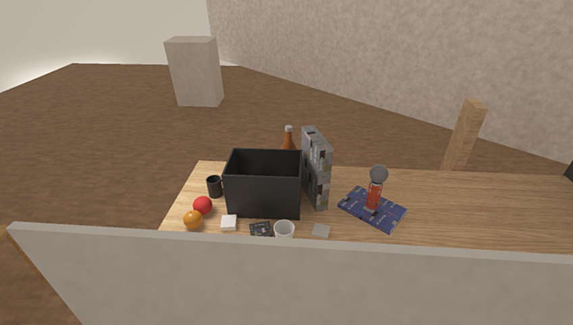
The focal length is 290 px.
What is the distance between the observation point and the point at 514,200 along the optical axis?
1.281 m

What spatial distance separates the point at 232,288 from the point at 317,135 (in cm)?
68.7

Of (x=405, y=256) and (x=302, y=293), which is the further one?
(x=302, y=293)

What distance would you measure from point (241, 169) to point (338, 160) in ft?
5.386

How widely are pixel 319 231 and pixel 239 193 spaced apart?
347mm

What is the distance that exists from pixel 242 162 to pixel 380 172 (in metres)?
0.585

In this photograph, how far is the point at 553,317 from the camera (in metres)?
0.592

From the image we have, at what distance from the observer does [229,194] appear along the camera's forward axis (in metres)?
1.135

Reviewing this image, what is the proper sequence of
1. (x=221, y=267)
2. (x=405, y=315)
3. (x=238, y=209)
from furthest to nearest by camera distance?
(x=238, y=209) > (x=405, y=315) > (x=221, y=267)

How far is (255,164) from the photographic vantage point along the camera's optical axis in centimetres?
128.0

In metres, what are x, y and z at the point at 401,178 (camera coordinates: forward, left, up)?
(1.417, -0.565, -0.078)

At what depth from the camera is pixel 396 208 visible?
121.6 cm

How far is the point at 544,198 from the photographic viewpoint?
4.235 ft

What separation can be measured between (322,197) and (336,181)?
236 millimetres

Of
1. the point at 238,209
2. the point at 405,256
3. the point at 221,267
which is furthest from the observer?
the point at 238,209

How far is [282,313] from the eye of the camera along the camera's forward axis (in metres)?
0.673

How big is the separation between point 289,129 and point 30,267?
192.2cm

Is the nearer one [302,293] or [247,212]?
[302,293]

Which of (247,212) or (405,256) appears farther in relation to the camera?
(247,212)

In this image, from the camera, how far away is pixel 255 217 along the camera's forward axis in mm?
1195

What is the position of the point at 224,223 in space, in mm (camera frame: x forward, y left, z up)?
(1151, 246, -244)

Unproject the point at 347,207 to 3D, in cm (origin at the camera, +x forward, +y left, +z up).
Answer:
(122.2, -25.9, -19.0)

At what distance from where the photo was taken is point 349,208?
121.9 cm
